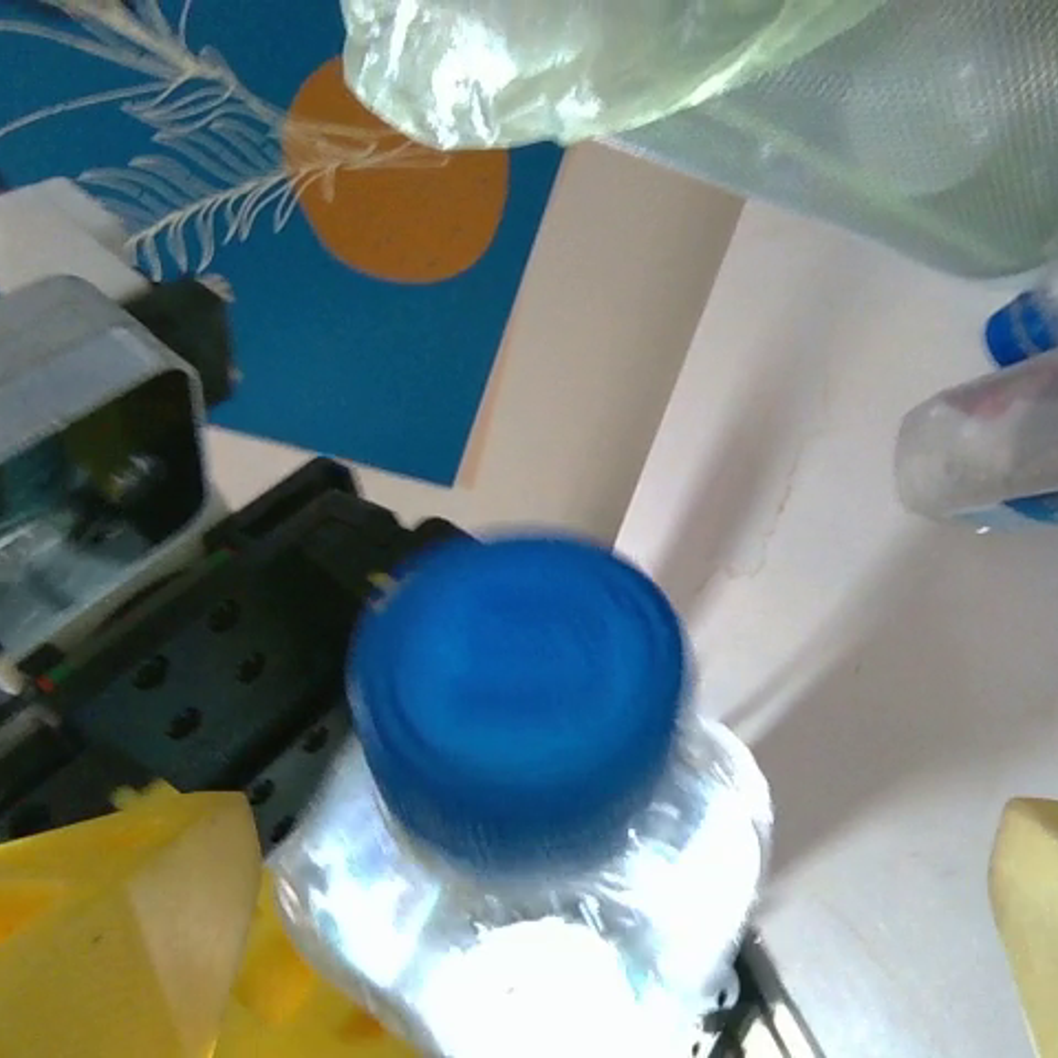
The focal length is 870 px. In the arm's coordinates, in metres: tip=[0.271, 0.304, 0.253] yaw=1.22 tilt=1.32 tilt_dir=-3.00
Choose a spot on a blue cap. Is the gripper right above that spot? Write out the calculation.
Blue cap: pixel (1021, 331)
Spot straight below the gripper: right of the picture
Offset right in the picture ~ -0.053 m
Offset up in the picture ~ 0.217 m
Picture right, in the arm's axes = (cos(yaw), sin(yaw)) = (cos(1.22), sin(1.22)) = (0.344, 0.939)
Picture up, in the arm's axes = (-sin(yaw), cos(yaw)) = (-0.939, 0.344)
Move = offset right * picture right + offset up * picture up = -0.053 * (0.344, 0.939) + 0.217 * (-0.939, 0.344) = (-0.222, 0.025) m
New position = tip + move = (0.271, 0.304) + (-0.222, 0.025) = (0.049, 0.329) m
Distance to move = sqrt((-0.222)**2 + 0.025**2) = 0.223 m
Lined up (within 0.02 m)? 0.223 >= 0.02, so no
